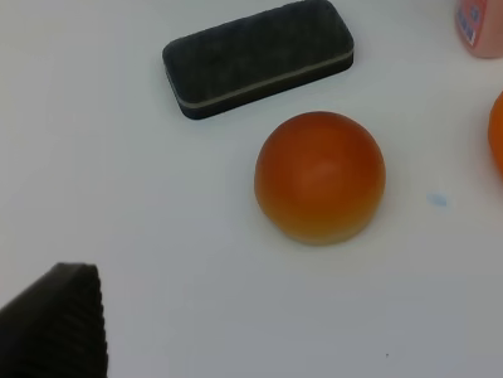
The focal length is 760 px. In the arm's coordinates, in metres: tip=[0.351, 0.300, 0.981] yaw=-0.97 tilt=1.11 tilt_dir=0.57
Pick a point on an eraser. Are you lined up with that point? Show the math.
Eraser: pixel (258, 56)
Going straight down, the gripper lands: below the image
Gap right in the image: about -0.020 m
Gap up in the image: about 0.233 m
Image right, in the arm's axes = (cos(yaw), sin(yaw)) = (cos(-0.97), sin(-0.97)) = (0.565, -0.825)
Image up, in the arm's axes = (-sin(yaw), cos(yaw)) = (0.825, 0.565)
Move = gap right * image right + gap up * image up = -0.020 * (0.565, -0.825) + 0.233 * (0.825, 0.565) = (0.181, 0.148) m
Target = tip + move = (0.351, 0.300) + (0.181, 0.148) = (0.532, 0.448) m
Length of the move = sqrt(0.181^2 + 0.148^2) = 0.234 m
Lined up (within 0.02 m)? 0.234 >= 0.02, so no
